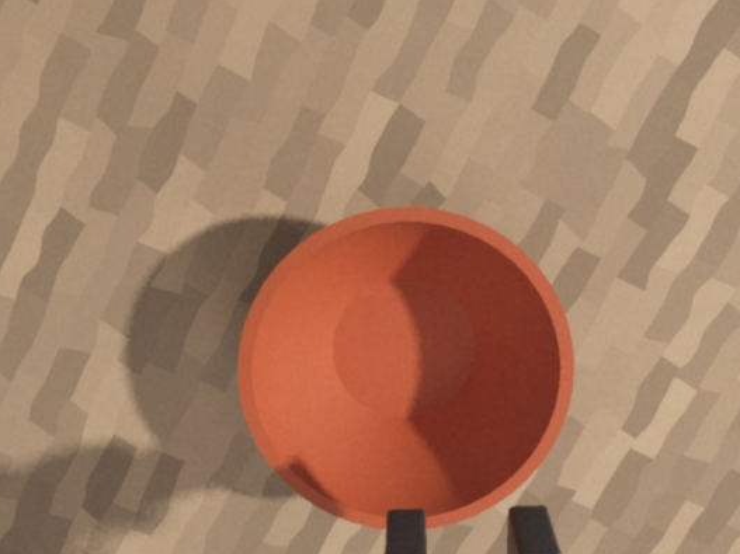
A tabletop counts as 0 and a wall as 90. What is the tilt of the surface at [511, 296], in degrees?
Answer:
57
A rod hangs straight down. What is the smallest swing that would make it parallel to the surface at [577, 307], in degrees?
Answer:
90
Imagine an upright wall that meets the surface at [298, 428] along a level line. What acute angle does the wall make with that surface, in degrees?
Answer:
32
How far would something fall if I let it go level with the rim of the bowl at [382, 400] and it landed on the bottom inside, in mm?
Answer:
30
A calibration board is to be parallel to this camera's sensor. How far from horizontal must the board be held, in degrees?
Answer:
8
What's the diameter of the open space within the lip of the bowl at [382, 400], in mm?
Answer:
88
